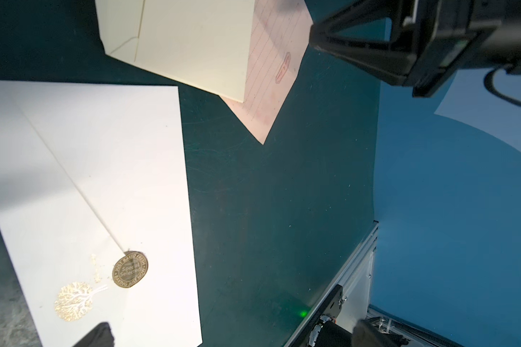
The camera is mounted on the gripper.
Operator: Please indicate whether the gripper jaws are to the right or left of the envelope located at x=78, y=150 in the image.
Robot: right
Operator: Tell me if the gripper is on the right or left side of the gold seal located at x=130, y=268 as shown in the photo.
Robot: right
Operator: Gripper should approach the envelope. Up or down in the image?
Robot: up
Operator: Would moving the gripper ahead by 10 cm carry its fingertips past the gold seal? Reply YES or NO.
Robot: YES.
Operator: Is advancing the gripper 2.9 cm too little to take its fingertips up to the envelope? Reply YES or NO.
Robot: YES.
